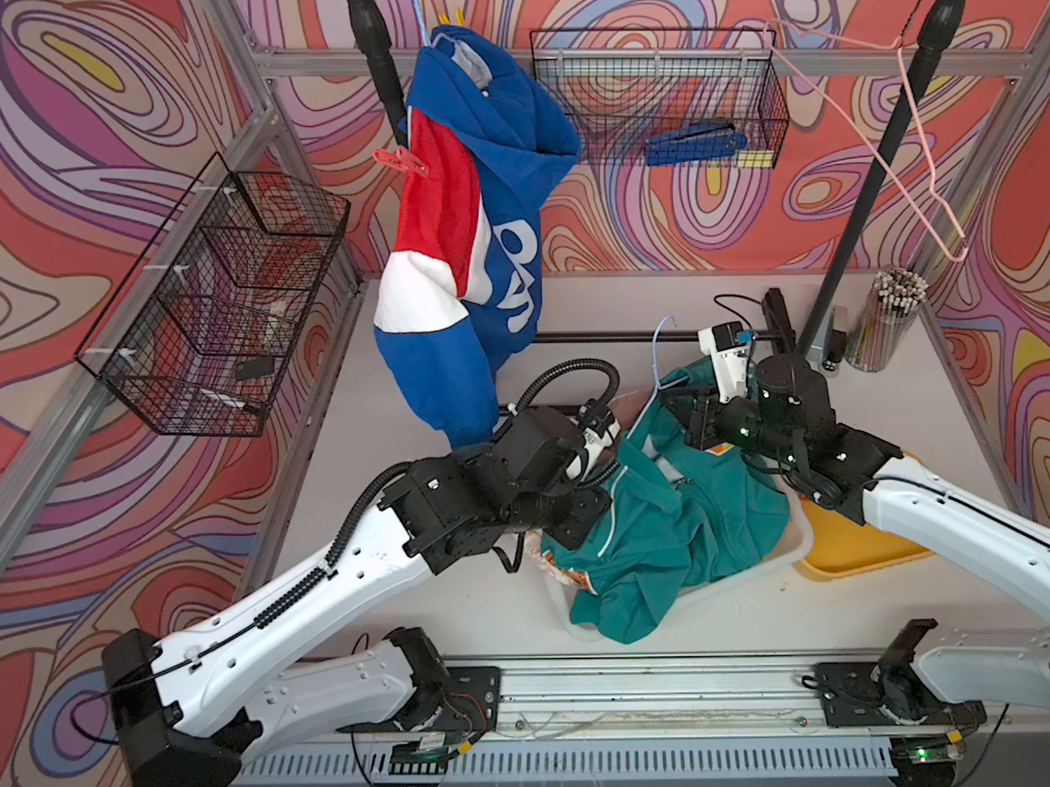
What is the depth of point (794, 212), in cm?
116.6
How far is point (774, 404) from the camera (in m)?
0.60
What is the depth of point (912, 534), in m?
0.54
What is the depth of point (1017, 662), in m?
0.52
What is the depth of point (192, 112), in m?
0.80
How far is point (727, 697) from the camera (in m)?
0.77
